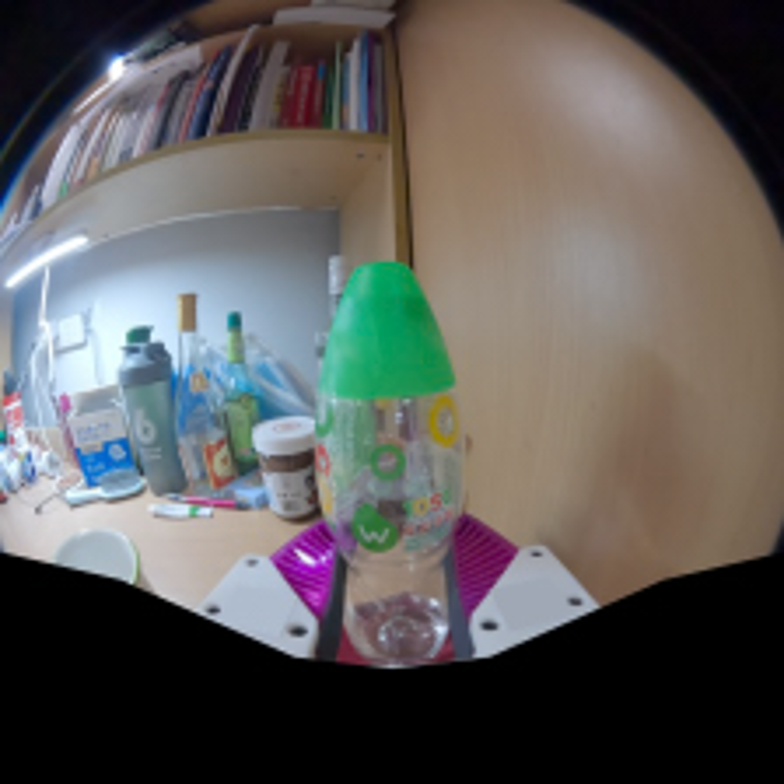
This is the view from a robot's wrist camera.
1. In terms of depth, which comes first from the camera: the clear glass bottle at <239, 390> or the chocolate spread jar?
The chocolate spread jar
